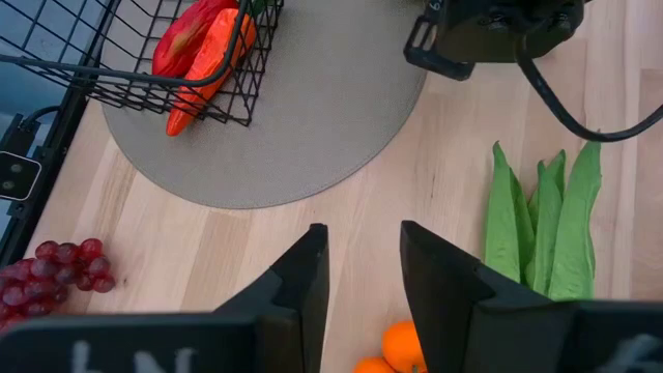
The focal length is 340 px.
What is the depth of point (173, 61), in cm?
35.1
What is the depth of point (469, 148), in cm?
31.3
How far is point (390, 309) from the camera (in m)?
0.285
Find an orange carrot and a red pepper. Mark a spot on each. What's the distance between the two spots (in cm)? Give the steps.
Orange carrot: at (208, 61), depth: about 33.2 cm
Red pepper: at (178, 47), depth: about 34.7 cm
Gap across the image: about 4.3 cm
Depth gap = 34.7 - 33.2 = 1.5 cm
Total distance = sqrt(gap across the image^2 + depth gap^2) = sqrt(4.3^2 + 1.5^2) = 4.6 cm
